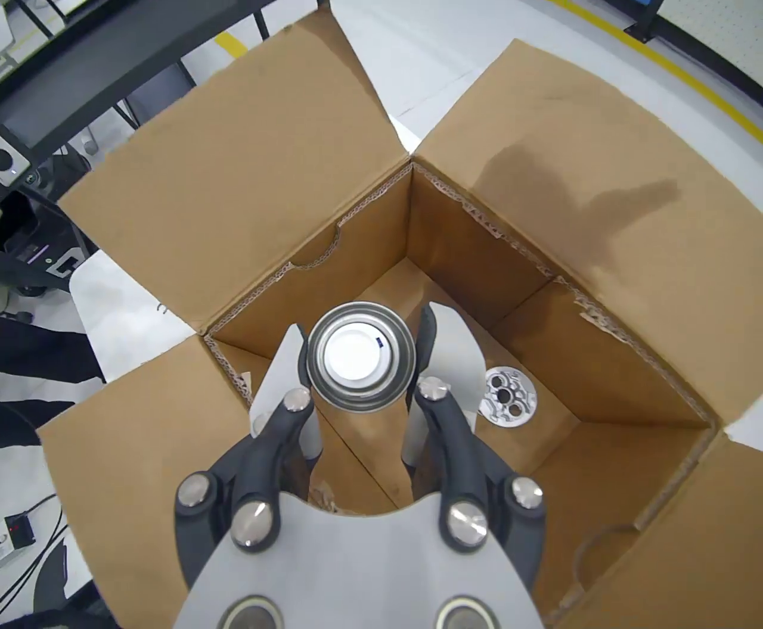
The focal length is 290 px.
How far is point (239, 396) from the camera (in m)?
0.207
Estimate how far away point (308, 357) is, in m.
0.108
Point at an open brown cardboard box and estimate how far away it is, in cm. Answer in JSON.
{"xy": [238, 177], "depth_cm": 19.7}
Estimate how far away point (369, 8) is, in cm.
154.0
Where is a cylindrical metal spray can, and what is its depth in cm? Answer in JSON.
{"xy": [360, 357], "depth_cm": 10.3}
